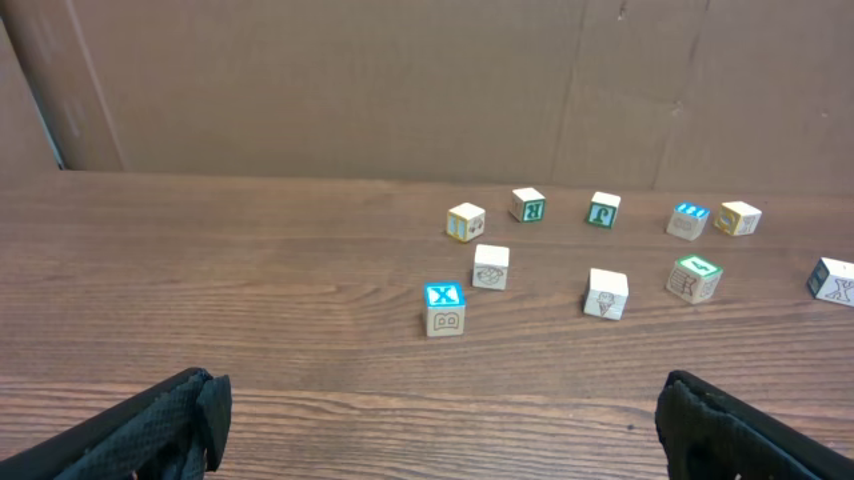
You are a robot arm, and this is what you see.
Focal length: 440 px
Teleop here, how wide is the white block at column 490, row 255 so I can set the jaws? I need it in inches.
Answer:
1.2 inches.
